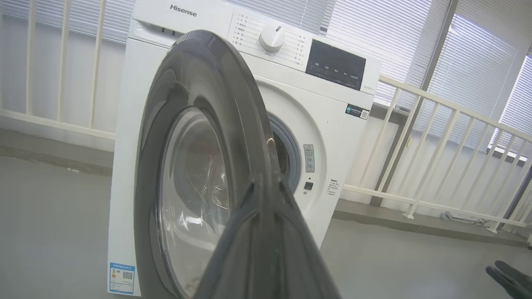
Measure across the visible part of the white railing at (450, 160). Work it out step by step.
Real span ~ 89.2 cm
Edge pixels: (433, 208), (469, 108)
Span in the image = sqrt((469 - 433)**2 + (208 - 108)**2) = 106 px
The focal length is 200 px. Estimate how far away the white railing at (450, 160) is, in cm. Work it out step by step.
Distance = focal length * real span / span in the image = 200 * 89.2 / 106 = 168.3 cm
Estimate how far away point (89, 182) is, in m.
1.136
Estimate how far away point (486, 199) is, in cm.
187.2
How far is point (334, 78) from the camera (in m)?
0.498
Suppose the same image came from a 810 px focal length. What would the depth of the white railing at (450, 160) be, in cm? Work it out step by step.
Distance = focal length * real span / span in the image = 810 * 89.2 / 106 = 681.6 cm
